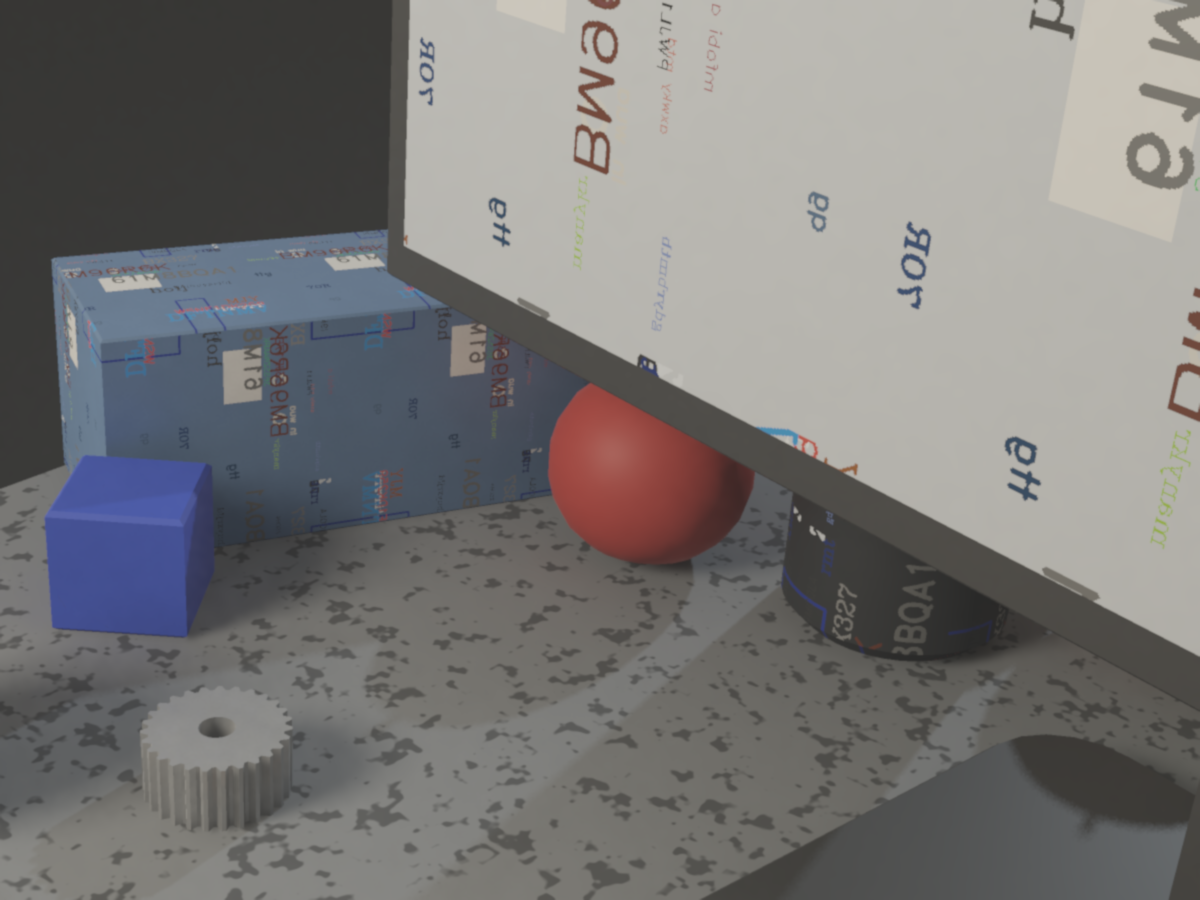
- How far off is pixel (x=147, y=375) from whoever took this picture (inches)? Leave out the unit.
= 21
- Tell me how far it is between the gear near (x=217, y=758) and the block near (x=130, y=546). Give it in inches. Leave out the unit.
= 3
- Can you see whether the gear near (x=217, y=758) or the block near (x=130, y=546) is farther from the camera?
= block
